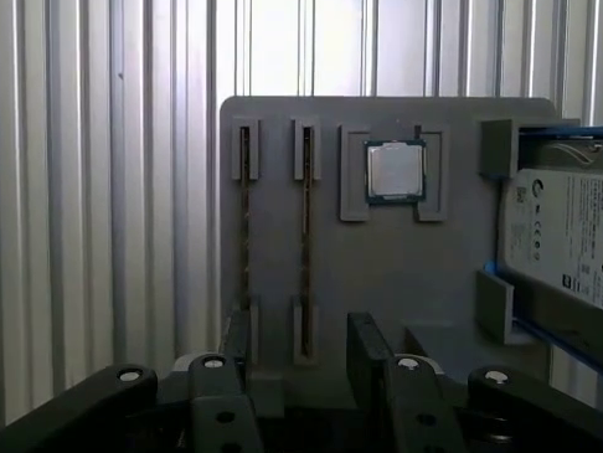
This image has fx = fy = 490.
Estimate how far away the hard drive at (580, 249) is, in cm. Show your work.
Actual span ≈ 10.7 cm
Opposite edges: (580, 128), (580, 358)
Span in the image = 358 − 128 = 230 px
Depth = focal length × actual span / span in the image = 490 × 10.7 / 230 = 22.8 cm
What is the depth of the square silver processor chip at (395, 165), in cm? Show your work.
Actual span ≈ 3.5 cm
Opposite edges: (395, 142), (395, 201)
Span in the image = 201 − 142 = 59 px
Depth = focal length × actual span / span in the image = 490 × 3.5 / 59 = 29.1 cm
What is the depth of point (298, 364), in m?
0.308
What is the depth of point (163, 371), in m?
0.313
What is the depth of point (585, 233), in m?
0.221
